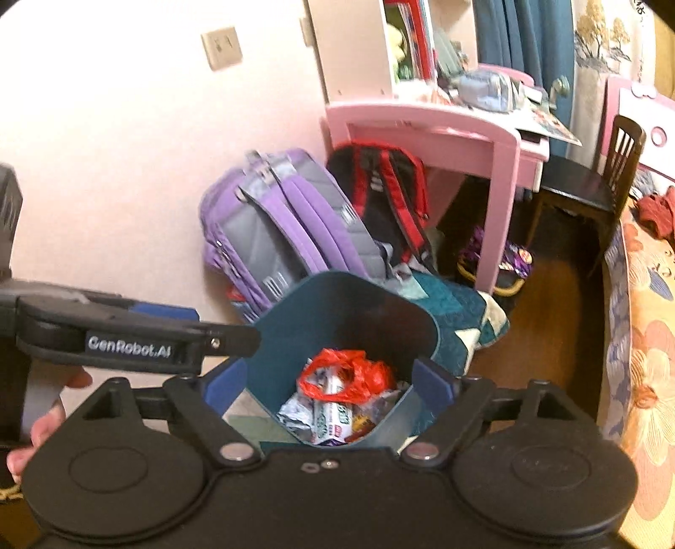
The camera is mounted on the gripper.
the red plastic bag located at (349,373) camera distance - 48.4 cm
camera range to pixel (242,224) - 55.4 cm
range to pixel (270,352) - 45.9 cm
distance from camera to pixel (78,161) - 34.4 cm
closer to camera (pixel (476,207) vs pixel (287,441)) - pixel (287,441)
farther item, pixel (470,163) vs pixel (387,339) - pixel (470,163)
